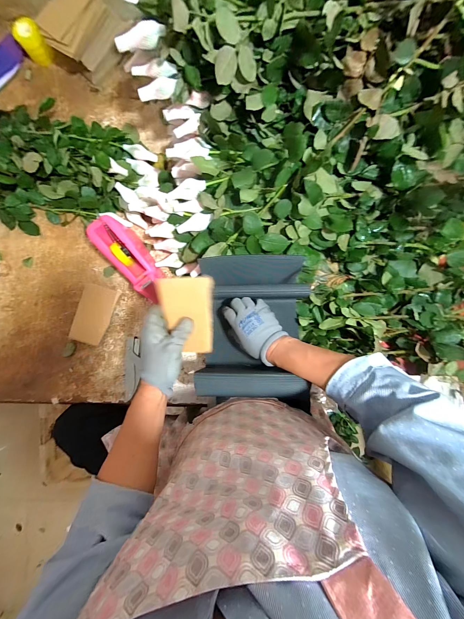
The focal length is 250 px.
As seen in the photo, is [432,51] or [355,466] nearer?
[355,466]

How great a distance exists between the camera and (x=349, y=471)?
237 millimetres

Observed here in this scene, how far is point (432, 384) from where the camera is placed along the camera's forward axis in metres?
1.238

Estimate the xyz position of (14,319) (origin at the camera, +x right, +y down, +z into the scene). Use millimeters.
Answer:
(-544, 27, 627)

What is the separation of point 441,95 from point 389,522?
614mm

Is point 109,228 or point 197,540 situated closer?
point 197,540

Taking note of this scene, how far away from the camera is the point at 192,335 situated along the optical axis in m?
0.416

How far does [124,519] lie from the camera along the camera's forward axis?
326 mm

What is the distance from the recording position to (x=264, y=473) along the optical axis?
240mm

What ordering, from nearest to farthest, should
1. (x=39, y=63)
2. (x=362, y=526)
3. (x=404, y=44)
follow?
(x=362, y=526)
(x=404, y=44)
(x=39, y=63)

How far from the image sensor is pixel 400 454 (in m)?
0.238

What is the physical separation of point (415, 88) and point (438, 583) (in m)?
0.677

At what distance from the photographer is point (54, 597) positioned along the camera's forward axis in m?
0.265

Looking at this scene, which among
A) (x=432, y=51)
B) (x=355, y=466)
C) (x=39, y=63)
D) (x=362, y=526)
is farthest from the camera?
(x=39, y=63)

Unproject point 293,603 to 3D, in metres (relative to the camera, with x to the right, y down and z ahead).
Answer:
(0.037, 0.175, 0.144)

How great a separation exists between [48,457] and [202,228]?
3.840ft

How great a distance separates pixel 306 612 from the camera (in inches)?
5.48

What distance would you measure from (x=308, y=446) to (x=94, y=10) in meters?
0.970

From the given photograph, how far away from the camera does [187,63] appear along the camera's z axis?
45.4cm

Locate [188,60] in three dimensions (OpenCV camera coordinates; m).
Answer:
(-0.076, -0.438, 0.453)

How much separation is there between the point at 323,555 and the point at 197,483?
160mm

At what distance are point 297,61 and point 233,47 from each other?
0.407 ft

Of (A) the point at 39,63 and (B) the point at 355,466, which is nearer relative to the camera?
(B) the point at 355,466
